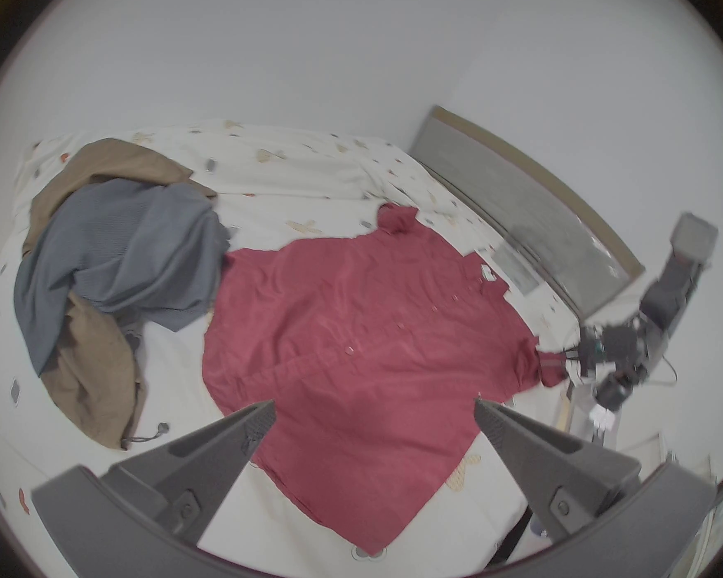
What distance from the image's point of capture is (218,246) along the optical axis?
28.1 centimetres

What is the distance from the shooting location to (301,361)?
265mm

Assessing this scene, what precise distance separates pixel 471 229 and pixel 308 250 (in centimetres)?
75.4

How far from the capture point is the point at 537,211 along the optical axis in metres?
0.818

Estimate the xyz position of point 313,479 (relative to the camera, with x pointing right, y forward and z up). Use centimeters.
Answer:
(-5.4, 17.6, -20.2)

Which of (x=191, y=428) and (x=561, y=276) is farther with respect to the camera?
(x=561, y=276)

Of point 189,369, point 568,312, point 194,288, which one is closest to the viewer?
point 189,369

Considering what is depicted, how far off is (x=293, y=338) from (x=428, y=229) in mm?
514

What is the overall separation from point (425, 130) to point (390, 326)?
1438mm

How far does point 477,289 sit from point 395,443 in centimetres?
45.2

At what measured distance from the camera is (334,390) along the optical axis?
0.253m

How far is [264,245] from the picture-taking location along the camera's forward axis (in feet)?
1.260

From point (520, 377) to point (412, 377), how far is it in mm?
271

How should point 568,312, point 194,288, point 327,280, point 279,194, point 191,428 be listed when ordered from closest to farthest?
1. point 191,428
2. point 194,288
3. point 327,280
4. point 279,194
5. point 568,312

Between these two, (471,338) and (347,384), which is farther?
(471,338)

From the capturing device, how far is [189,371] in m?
0.208

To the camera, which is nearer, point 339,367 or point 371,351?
point 339,367

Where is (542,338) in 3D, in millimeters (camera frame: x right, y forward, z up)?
(554, 514, -147)

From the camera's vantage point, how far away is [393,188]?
0.676m

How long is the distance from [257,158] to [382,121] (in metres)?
0.900

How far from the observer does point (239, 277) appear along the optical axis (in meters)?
0.302

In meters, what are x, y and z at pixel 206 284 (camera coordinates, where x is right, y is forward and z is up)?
(-0.213, 0.259, 0.008)

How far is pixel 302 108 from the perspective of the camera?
0.766 metres
